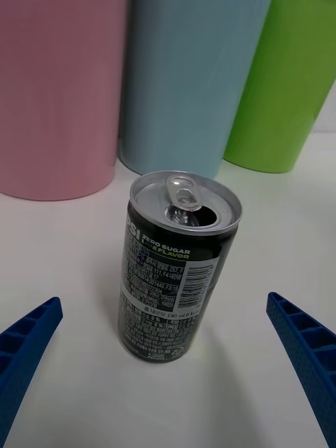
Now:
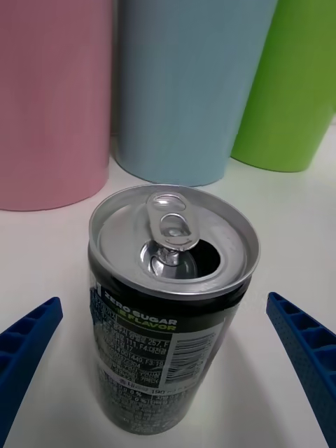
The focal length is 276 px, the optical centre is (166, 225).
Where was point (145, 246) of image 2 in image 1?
[167, 208]
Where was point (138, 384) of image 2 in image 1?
[158, 310]
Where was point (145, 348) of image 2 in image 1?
[167, 274]
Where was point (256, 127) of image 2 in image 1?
[246, 132]
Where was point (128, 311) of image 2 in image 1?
[158, 245]
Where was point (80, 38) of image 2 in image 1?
[100, 56]
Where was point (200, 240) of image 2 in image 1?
[203, 206]
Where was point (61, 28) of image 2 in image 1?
[86, 49]
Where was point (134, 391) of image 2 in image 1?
[154, 317]
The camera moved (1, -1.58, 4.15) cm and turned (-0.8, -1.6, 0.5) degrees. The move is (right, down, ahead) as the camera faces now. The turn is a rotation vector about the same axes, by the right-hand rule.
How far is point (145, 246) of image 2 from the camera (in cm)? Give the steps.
Match in image 1: (167, 208)
Lens distortion: small
Corrected for the turn = (167, 208) rotated by (0.8, 1.6, -0.5) degrees = (175, 204)
Disparity in y = 204 - 246 = -42 px
Pixels from centre = 204 - 225 = -21 px
Depth = (focal length · move down - pixels from centre · move ahead) / disparity = (276 · (-1.58) - (-21) · 4.15) / (-42) = (-436.08 - (-87.15)) / (-42) = -348.93 / (-42) = 8.3 cm
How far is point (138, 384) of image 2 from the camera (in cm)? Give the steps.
Match in image 1: (158, 310)
Lens distortion: small
Corrected for the turn = (158, 310) rotated by (0.8, 1.6, -0.5) degrees = (166, 306)
Disparity in y = 306 - 384 = -78 px
Pixels from centre = 306 - 225 = 81 px
Depth = (focal length · move down - pixels from centre · move ahead) / disparity = (276 · (-1.58) - 81 · 4.15) / (-78) = (-436.08 - 336.15) / (-78) = -772.23 / (-78) = 9.9 cm
